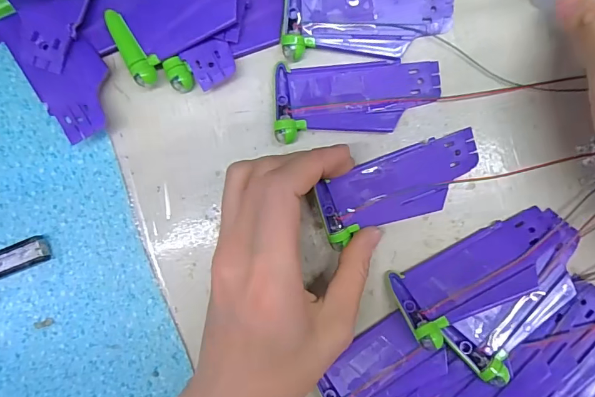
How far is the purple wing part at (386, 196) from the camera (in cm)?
22.8
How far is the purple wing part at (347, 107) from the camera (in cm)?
22.9
